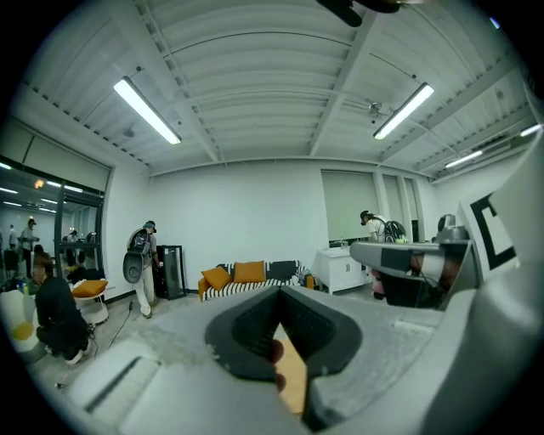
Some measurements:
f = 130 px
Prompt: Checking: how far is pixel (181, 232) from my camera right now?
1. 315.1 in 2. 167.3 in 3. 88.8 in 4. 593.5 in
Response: 3

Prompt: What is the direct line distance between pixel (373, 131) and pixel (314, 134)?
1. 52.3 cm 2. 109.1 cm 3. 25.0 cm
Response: 2

